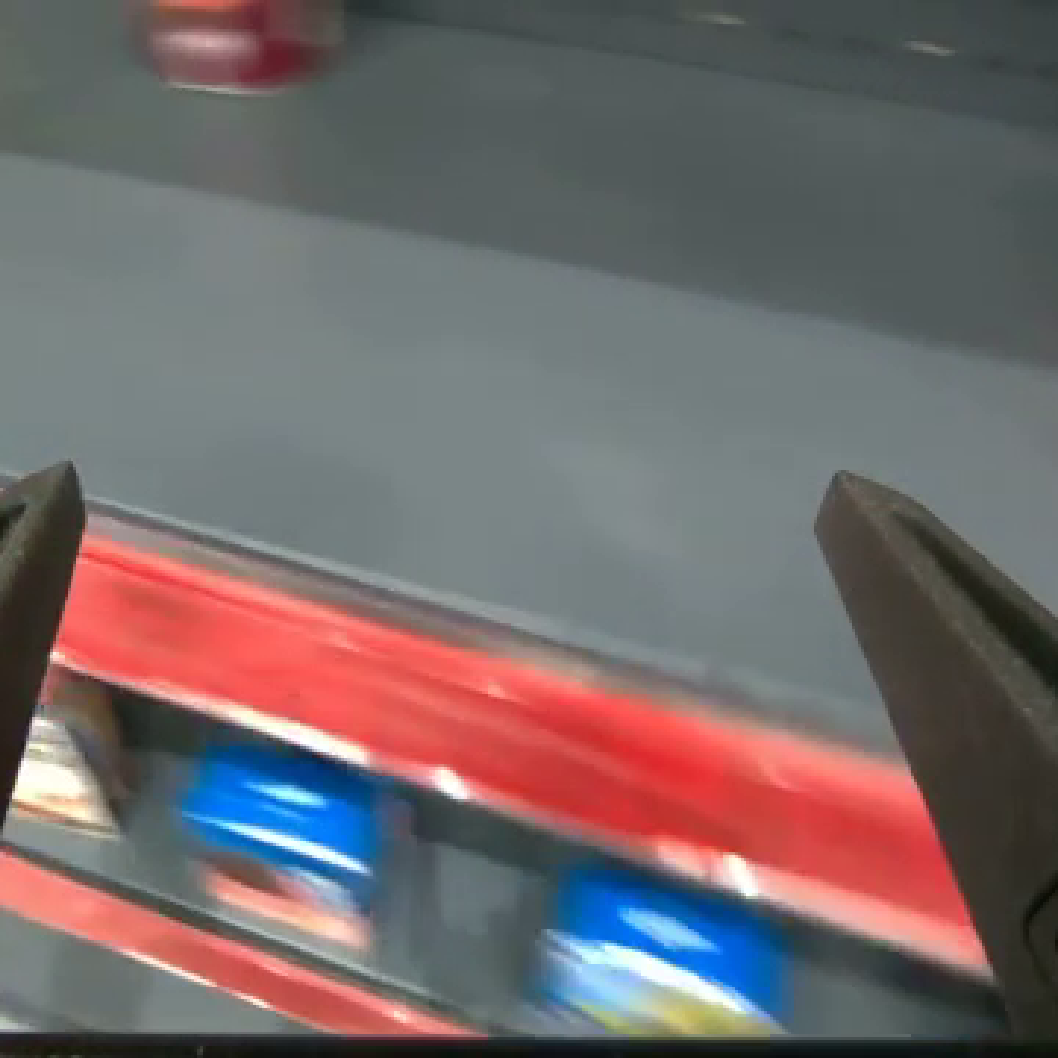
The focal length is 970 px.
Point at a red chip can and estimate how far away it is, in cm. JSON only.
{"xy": [265, 57], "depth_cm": 39.7}
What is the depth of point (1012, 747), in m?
0.086
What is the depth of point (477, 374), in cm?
30.5
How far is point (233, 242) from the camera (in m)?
0.346
